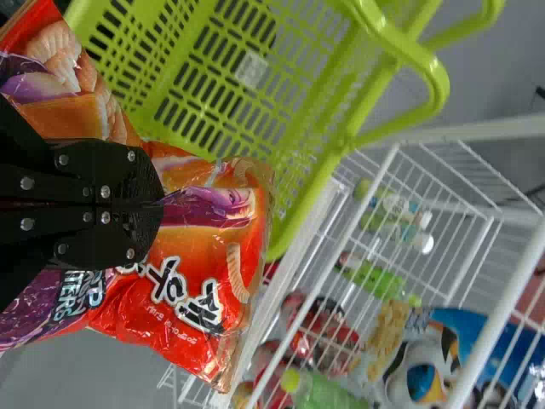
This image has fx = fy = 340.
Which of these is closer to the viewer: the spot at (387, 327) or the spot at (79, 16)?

The spot at (79, 16).

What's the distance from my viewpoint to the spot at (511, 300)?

10.6 in.

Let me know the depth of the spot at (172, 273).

7.7 in.

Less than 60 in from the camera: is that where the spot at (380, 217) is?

Yes.

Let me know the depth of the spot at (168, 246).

7.6 in.

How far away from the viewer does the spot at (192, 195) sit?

7.7 in.

